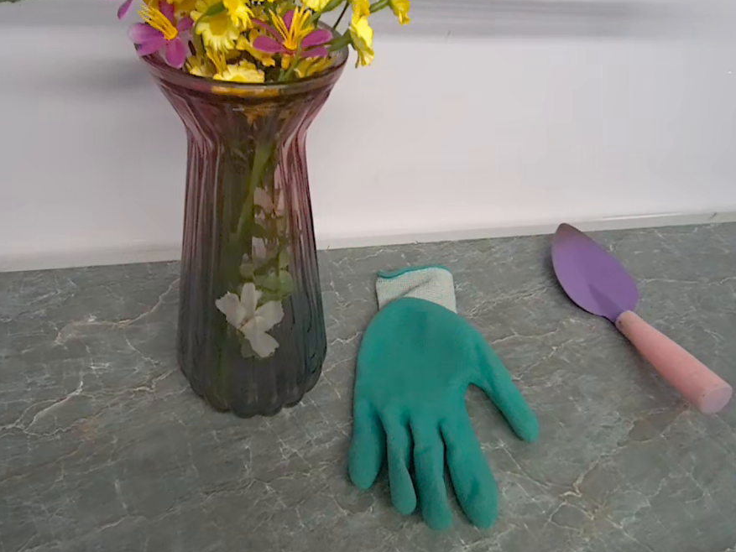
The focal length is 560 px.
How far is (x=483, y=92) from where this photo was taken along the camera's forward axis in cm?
50.8

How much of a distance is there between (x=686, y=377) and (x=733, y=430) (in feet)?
0.181

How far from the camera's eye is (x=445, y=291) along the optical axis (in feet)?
1.538

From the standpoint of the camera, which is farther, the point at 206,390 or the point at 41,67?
the point at 41,67

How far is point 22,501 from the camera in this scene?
30.9 centimetres

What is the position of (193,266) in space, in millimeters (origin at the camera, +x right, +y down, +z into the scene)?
(-100, -4, 320)

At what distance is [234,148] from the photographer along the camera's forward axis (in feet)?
0.901

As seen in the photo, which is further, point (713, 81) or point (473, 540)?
point (713, 81)

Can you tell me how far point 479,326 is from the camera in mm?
466

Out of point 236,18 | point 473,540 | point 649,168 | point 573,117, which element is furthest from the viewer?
point 649,168

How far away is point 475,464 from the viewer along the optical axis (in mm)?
349

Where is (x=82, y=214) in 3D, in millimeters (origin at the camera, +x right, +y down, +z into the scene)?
(-240, -47, 467)

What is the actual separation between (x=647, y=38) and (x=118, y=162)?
0.462m

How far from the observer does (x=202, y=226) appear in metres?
0.305

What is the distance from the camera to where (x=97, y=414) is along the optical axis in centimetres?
35.7

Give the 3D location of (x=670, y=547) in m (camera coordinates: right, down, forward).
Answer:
(0.184, 0.156, 0.344)

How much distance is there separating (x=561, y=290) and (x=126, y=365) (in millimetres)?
367

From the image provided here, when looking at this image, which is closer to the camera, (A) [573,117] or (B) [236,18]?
(B) [236,18]

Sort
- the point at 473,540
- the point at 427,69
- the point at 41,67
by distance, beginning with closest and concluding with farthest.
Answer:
the point at 473,540
the point at 41,67
the point at 427,69

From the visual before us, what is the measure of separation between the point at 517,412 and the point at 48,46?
0.400 m

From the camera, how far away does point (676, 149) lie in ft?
1.979

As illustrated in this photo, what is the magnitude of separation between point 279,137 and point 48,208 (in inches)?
11.10

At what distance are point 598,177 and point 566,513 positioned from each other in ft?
1.161
